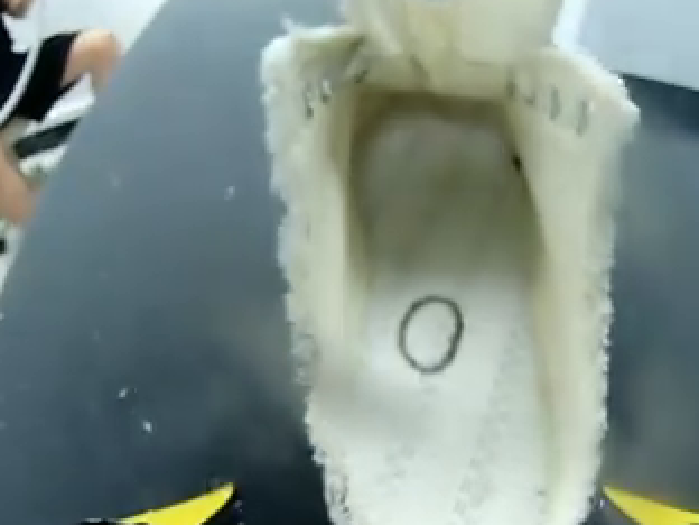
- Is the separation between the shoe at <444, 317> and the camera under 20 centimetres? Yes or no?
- yes
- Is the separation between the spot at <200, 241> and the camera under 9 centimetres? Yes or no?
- no
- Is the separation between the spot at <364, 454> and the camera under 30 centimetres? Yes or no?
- yes
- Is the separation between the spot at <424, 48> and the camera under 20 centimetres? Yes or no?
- yes
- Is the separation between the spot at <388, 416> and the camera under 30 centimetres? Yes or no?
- yes
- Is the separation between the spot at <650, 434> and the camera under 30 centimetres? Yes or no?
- yes
